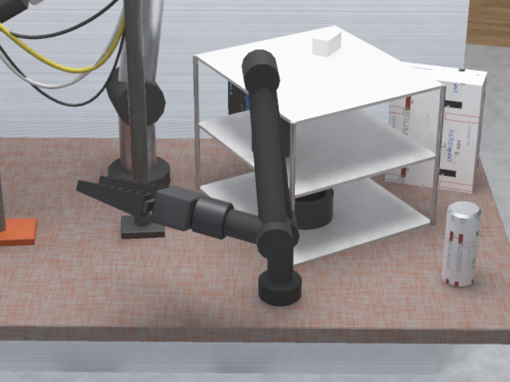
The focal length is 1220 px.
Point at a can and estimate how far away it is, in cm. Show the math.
Pixel: (460, 243)
Endpoints: (457, 287), (465, 201)
Size in pixels = √((465 − 457)² + (287 − 201)²) = 86 px
Physical size ≈ 14.0 cm
Distance from the camera = focal length × physical size ÷ size in pixels = 1220 × 14.0 ÷ 86 = 198.6 cm
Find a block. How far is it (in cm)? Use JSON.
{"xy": [327, 42], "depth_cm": 211.5}
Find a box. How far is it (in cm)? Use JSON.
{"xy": [456, 131], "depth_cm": 220.1}
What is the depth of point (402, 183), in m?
2.282
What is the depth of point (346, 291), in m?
1.954
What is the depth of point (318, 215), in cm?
211.0
